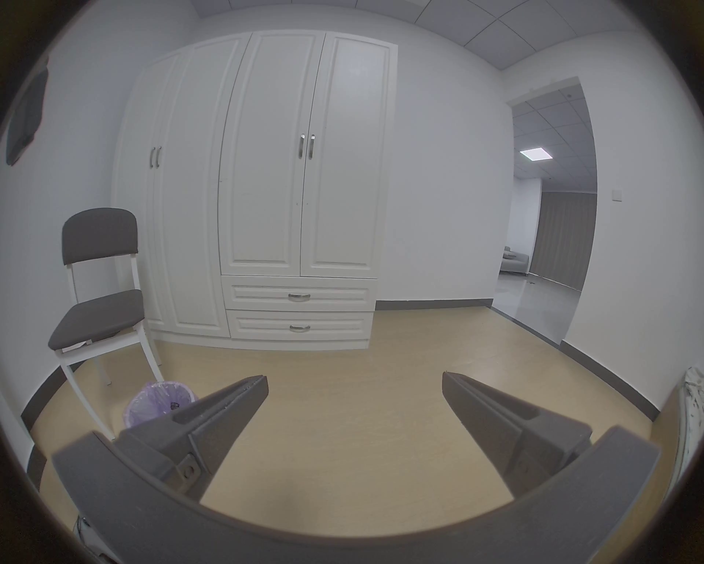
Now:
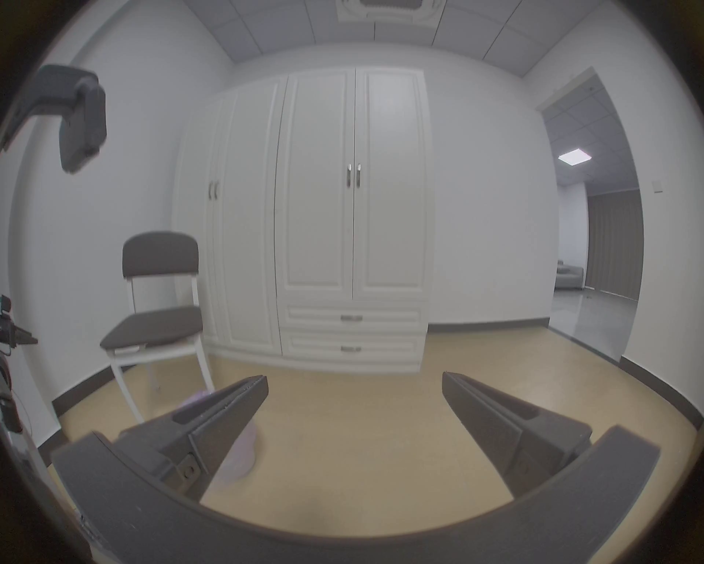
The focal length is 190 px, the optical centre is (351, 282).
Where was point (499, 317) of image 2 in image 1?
[446, 296]
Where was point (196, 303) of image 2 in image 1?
[137, 286]
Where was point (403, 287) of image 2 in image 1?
[352, 265]
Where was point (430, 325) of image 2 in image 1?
[378, 303]
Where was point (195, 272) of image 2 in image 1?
[135, 252]
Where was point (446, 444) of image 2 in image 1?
[395, 418]
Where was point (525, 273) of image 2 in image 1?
[473, 257]
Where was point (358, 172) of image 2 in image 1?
[311, 142]
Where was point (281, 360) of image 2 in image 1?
[230, 341]
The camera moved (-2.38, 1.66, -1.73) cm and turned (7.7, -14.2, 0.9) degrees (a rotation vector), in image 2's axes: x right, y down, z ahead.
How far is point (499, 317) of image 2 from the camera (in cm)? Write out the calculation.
Same point in image 1: (446, 296)
Lens distortion: too large to triangulate
Depth ≈ 147.7 cm
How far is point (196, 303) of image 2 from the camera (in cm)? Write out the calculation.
Same point in image 1: (137, 286)
Lens distortion: too large to triangulate
Depth ≈ 77.5 cm
